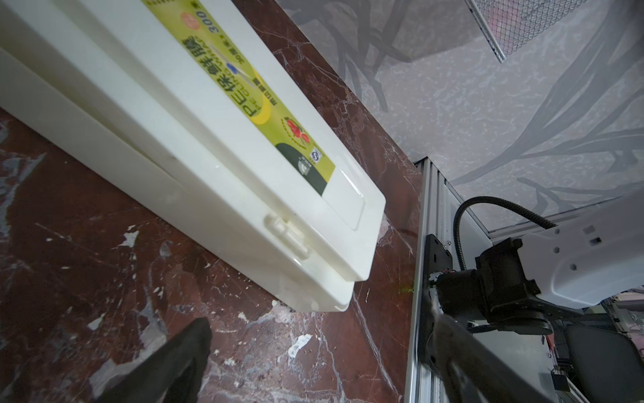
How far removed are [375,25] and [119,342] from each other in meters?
0.538

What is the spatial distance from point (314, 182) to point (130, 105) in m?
0.102

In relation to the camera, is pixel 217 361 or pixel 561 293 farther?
pixel 561 293

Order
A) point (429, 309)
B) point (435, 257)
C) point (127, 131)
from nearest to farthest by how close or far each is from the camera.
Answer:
1. point (127, 131)
2. point (429, 309)
3. point (435, 257)

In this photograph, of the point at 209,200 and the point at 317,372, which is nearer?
the point at 209,200

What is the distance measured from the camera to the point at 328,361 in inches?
8.54

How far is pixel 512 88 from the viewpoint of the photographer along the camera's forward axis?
415mm

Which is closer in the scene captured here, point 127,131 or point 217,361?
point 127,131

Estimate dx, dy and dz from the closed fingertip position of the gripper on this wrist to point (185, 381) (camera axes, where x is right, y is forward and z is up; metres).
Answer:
(-0.050, -0.013, -0.012)

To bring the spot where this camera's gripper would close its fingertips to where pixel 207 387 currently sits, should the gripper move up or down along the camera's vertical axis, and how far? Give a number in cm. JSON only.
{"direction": "down", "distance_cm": 7.1}

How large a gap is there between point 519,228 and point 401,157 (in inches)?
15.36

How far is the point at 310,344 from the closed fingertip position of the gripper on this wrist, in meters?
0.140

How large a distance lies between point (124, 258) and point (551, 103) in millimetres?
643

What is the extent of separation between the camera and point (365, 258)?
17.1 cm

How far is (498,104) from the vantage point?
1.438ft

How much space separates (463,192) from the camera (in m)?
0.586

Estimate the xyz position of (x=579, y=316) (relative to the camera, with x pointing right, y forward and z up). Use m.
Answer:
(0.277, 0.241, -0.116)

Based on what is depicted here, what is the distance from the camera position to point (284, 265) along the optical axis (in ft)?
0.502

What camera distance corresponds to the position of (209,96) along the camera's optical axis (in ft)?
0.392

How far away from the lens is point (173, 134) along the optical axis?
0.113 m

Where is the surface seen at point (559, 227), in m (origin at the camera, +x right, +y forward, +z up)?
(0.240, 0.227, -0.026)

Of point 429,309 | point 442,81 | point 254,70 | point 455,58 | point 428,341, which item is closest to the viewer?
point 254,70

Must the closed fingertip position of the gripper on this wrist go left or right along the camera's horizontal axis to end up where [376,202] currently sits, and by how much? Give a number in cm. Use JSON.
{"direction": "right", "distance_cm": 4.9}

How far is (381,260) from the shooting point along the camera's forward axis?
1.036 feet

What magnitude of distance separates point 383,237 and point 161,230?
10.80 inches

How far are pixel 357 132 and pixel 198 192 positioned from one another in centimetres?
32.3

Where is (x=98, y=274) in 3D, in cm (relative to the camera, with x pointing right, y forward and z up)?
(-14.2, 14.4, -4.4)
